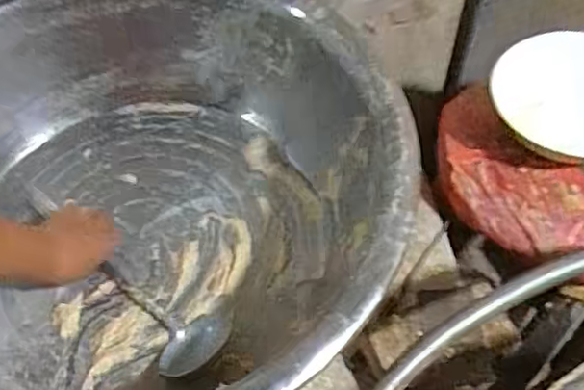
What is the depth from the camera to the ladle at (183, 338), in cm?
74.3
